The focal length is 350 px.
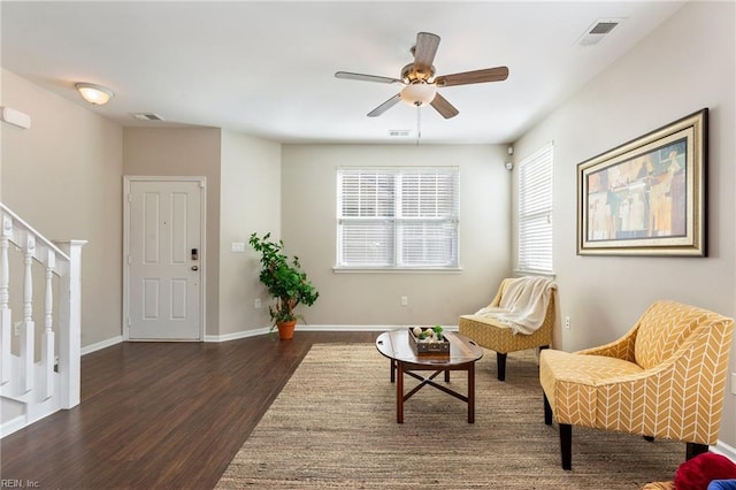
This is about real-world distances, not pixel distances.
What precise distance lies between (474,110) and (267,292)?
3498 mm

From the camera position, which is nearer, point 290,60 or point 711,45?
point 711,45

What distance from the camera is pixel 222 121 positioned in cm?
420

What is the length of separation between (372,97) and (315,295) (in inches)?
102

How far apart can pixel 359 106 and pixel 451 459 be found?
10.6 feet

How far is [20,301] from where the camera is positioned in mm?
3094

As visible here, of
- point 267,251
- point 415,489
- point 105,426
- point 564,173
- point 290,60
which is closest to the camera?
point 415,489

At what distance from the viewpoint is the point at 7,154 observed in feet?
10.0

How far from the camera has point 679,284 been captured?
2211mm

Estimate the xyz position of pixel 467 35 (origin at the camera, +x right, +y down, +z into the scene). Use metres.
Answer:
(0.71, -1.49, 2.47)

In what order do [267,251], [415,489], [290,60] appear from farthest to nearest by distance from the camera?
[267,251] > [290,60] > [415,489]

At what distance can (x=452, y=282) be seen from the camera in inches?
197

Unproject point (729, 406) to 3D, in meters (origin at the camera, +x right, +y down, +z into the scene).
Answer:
(2.00, 0.89, 1.92)

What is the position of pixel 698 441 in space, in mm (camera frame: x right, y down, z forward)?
(1644, 975, 1727)

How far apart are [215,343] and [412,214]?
316 cm

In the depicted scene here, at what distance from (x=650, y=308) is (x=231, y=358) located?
3.72m

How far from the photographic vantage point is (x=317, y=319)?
5.02 meters

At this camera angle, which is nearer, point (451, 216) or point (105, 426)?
point (105, 426)

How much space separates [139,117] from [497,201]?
475cm

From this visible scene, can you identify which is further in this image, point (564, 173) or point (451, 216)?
point (451, 216)

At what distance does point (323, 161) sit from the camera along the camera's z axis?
16.6 ft

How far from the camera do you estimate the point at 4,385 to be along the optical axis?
2.16 meters

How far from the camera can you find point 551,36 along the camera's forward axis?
97.4 inches
